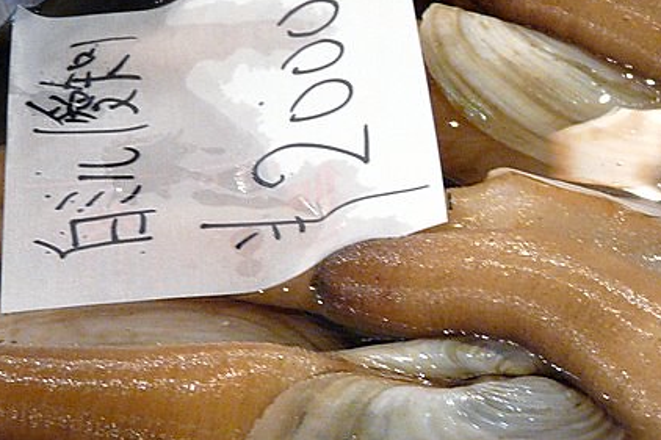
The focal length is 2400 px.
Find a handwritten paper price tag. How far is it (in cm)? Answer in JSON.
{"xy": [220, 130], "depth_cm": 62.9}
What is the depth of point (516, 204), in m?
0.60
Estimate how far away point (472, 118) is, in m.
0.64
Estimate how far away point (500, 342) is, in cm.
56.8
